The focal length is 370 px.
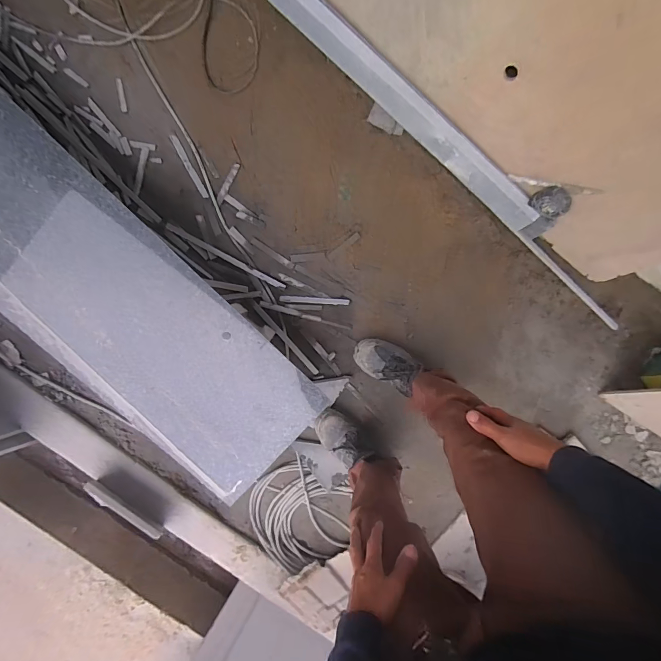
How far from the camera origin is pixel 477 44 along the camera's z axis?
797 mm

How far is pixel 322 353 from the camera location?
1.12 m

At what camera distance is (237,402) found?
3.011 feet

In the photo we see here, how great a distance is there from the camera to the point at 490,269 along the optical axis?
108.2 cm

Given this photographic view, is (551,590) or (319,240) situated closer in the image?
(551,590)

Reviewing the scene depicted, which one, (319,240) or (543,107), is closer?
(543,107)

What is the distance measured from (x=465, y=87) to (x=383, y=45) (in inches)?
9.07

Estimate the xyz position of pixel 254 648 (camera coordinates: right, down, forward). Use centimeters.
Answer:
(-27.1, 113.1, 131.4)

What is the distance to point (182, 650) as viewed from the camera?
1.30 meters

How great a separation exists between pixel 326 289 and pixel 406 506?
748 millimetres

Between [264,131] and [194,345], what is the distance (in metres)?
0.64

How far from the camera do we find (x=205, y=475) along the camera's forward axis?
94.8 centimetres

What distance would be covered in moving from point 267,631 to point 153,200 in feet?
4.97

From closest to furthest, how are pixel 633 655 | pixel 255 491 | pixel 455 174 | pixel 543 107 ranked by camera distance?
pixel 633 655
pixel 543 107
pixel 455 174
pixel 255 491

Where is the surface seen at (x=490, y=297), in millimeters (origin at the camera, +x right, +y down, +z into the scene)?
(475, -98, 1101)

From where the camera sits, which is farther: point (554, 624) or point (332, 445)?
point (332, 445)

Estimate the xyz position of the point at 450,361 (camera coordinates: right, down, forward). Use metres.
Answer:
(0.365, 0.094, 1.130)

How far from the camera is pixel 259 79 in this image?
102.5cm

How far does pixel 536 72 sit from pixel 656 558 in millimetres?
875

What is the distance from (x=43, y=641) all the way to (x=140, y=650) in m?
0.31

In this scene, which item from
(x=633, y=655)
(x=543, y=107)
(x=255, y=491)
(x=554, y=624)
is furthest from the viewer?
(x=255, y=491)

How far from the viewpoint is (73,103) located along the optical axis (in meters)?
1.00

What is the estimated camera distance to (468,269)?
1.08m
